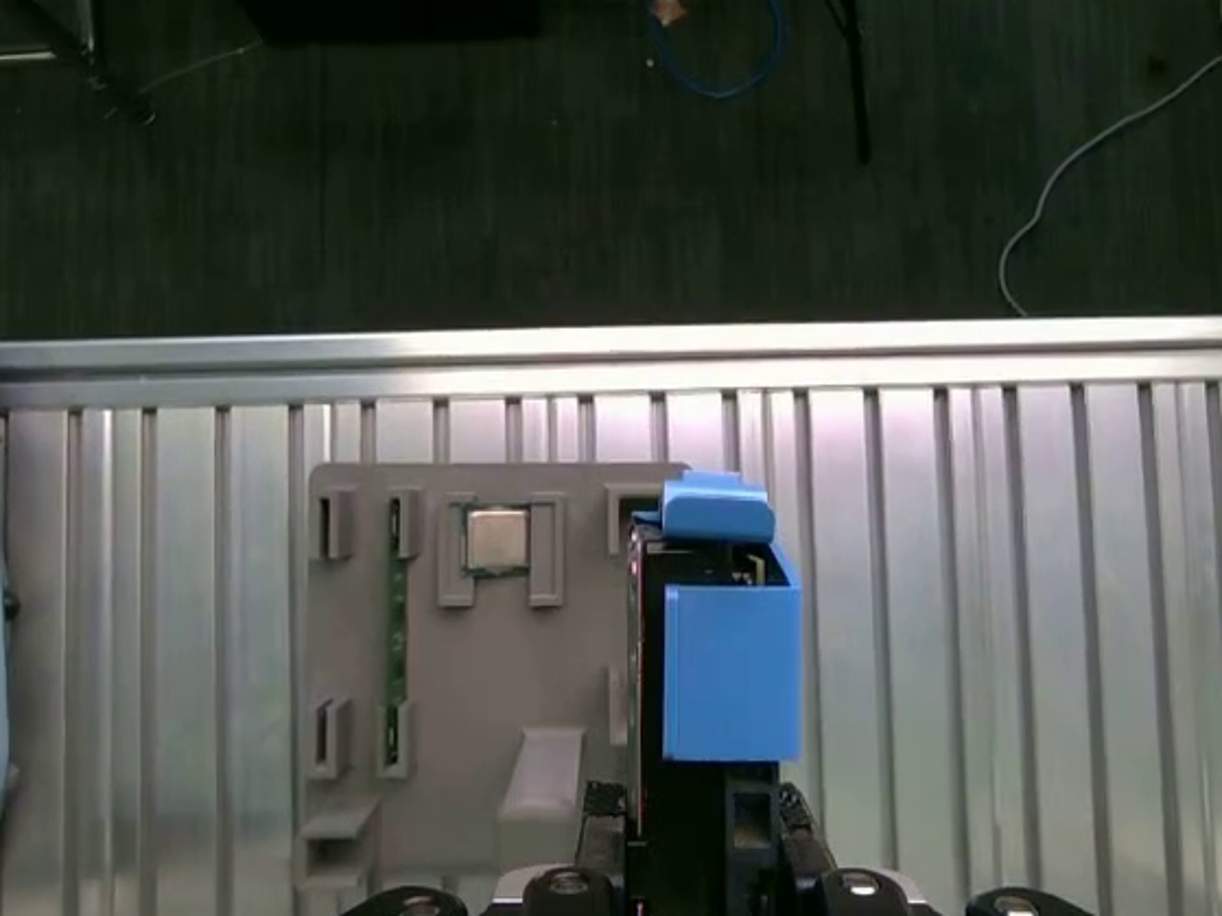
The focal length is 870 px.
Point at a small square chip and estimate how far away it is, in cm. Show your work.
Location: (497, 536)
Opposite edges: (497, 508), (497, 573)
Size in pixels = 573 - 508 = 65 px
Real size ≈ 3.4 cm
Depth = focal length × real size / size in pixels = 870 × 3.4 / 65 = 45.5 cm
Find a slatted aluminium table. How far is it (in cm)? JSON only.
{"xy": [1039, 635], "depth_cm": 47.7}
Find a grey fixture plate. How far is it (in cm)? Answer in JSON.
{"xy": [438, 680], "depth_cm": 45.6}
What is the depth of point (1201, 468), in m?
0.487
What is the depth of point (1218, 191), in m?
1.361
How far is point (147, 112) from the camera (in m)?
1.277
